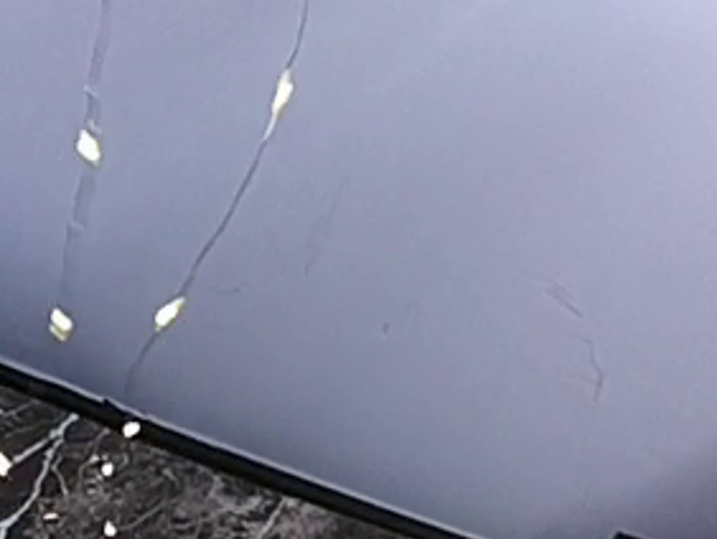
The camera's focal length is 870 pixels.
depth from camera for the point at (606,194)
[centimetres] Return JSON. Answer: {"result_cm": 52}
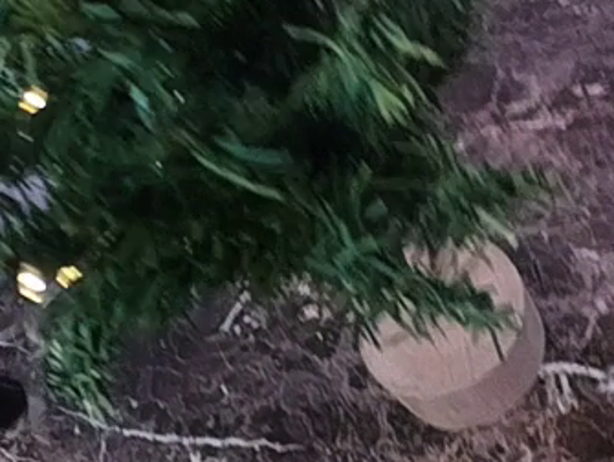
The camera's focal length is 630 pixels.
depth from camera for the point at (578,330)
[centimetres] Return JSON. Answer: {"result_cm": 32}
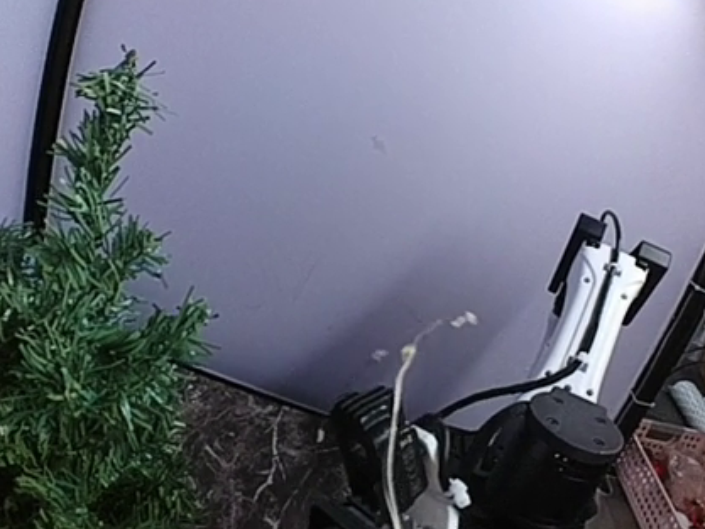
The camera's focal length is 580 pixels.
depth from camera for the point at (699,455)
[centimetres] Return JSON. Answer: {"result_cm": 85}
